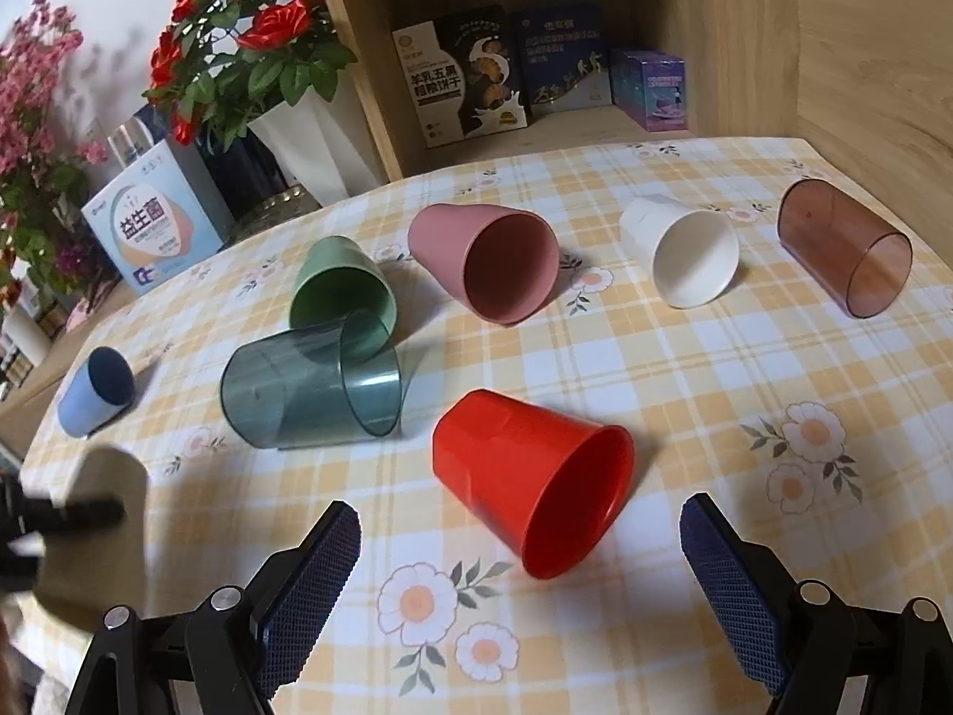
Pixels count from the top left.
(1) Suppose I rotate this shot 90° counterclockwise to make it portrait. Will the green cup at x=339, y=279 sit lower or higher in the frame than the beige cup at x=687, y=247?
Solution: lower
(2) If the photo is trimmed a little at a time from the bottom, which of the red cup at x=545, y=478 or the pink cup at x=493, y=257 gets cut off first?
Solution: the red cup
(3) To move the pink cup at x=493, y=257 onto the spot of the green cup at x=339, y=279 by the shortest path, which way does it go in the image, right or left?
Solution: left
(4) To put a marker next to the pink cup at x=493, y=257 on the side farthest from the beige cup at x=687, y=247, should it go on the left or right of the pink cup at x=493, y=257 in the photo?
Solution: left
